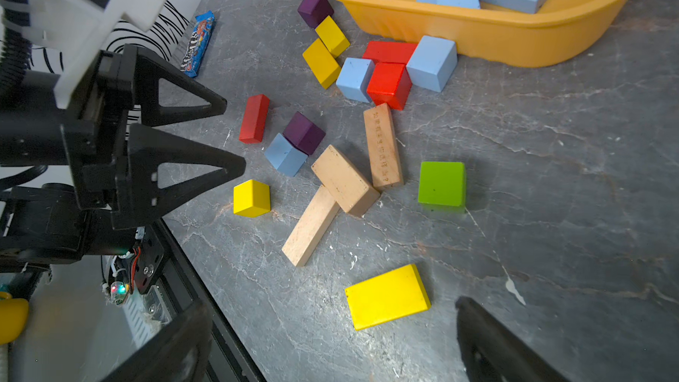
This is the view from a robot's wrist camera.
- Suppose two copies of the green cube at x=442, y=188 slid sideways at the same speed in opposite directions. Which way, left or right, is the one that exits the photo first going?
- Right
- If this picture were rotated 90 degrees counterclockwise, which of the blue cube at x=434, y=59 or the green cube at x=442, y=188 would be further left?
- The blue cube
